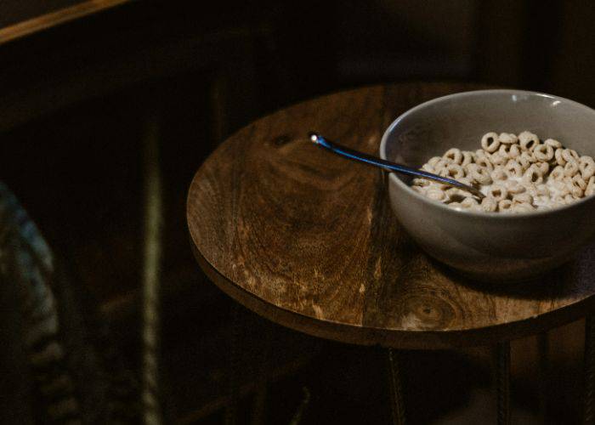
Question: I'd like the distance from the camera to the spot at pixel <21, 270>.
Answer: The depth is 544 millimetres.

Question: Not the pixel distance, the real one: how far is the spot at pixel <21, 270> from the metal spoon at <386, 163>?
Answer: Estimated: 244 millimetres.

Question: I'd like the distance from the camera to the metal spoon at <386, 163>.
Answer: I'd say 646 millimetres.

